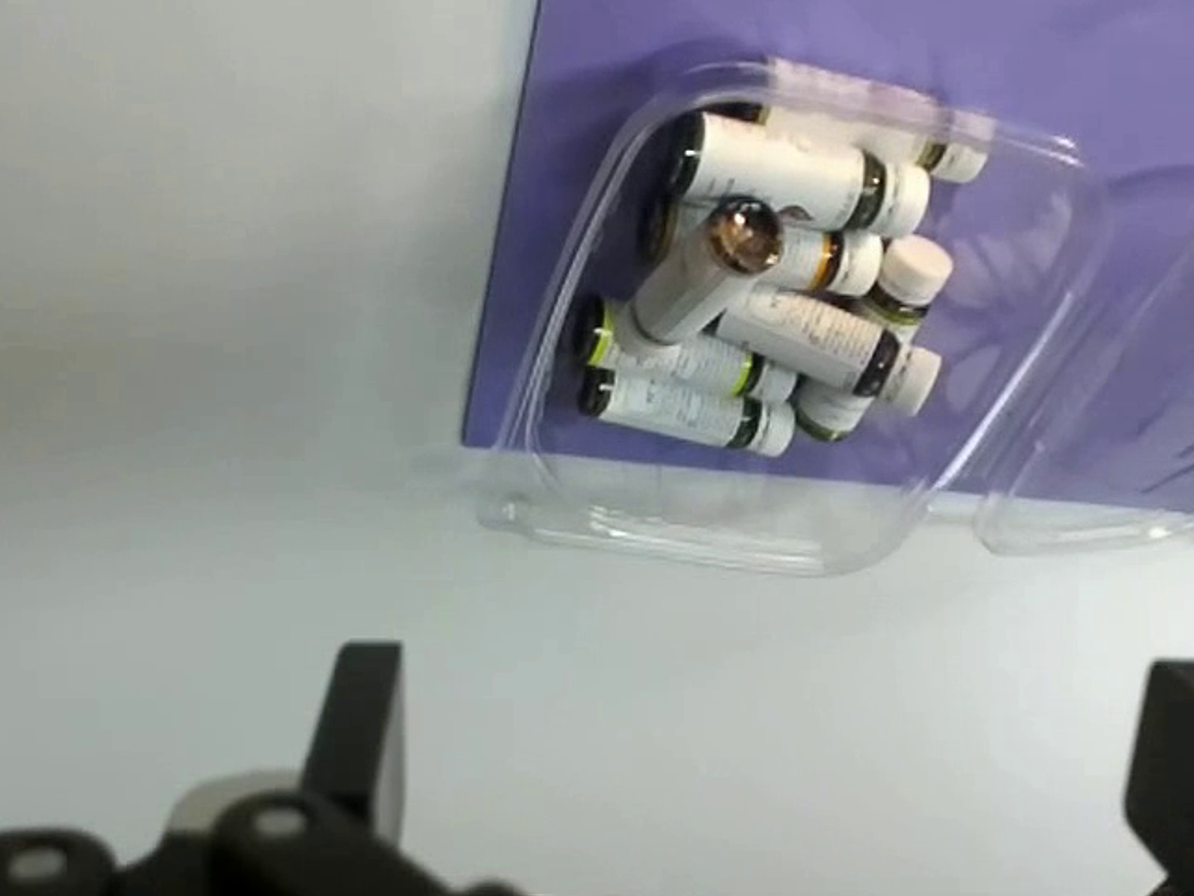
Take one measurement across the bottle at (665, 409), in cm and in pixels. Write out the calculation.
Actual span ≈ 8.1 cm
Endpoints: (580, 393), (793, 433)
Apparent span = √((793 - 580)² + (433 - 393)²) = 217 px
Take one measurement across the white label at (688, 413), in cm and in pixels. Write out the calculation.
Actual span ≈ 5.0 cm
Endpoints: (608, 394), (740, 426)
Apparent span = √((740 - 608)² + (426 - 394)²) = 136 px
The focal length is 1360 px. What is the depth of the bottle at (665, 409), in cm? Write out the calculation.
Depth = focal length × actual span / apparent span = 1360 × 8.1 / 217 = 50.8 cm
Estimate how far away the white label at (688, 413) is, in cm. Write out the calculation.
Depth = focal length × actual span / apparent span = 1360 × 5.0 / 136 = 50.0 cm
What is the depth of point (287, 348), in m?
0.49
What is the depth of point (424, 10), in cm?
39.9
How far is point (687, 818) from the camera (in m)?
0.75
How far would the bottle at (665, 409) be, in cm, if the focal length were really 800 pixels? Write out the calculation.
Depth = focal length × actual span / apparent span = 800 × 8.1 / 217 = 29.9 cm
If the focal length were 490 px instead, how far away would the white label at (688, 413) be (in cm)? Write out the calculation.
Depth = focal length × actual span / apparent span = 490 × 5.0 / 136 = 18.0 cm
